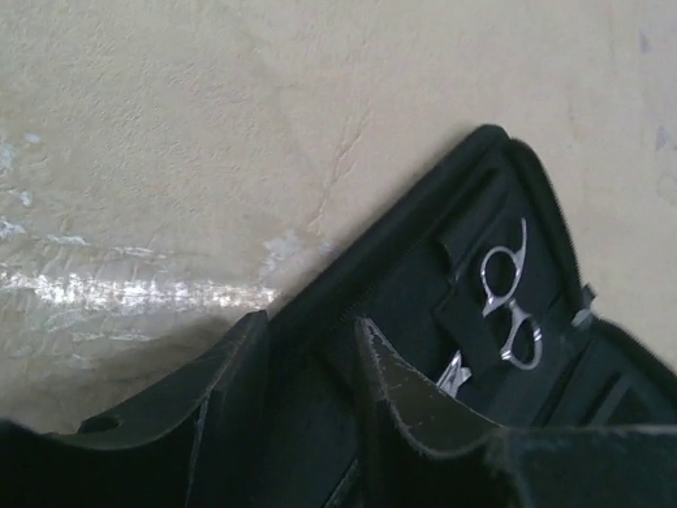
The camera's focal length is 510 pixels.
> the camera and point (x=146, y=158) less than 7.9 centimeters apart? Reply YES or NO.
NO
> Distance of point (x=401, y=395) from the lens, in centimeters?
That's 9 centimeters.
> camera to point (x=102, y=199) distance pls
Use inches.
It's 5 inches away.
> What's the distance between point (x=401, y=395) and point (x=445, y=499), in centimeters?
Straight line: 4 centimeters.
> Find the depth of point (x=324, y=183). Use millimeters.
Its depth is about 183 millimeters.
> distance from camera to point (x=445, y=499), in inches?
Maybe 2 inches.
